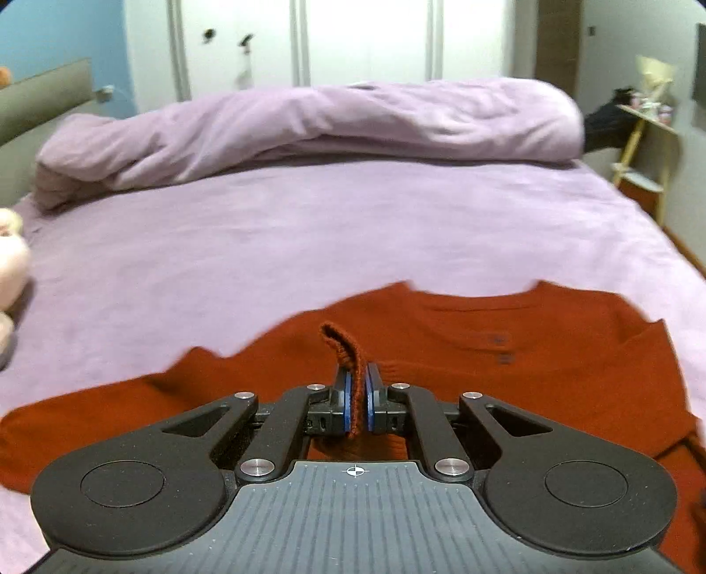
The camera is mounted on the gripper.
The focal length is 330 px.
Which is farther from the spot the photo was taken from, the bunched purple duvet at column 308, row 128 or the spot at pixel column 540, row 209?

the bunched purple duvet at column 308, row 128

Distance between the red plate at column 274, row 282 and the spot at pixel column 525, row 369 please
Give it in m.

No red plate in view, so I can't say.

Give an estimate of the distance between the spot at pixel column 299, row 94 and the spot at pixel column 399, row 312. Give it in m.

0.592m

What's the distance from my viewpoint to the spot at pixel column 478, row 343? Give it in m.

0.300m

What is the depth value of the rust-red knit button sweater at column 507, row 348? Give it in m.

0.293m

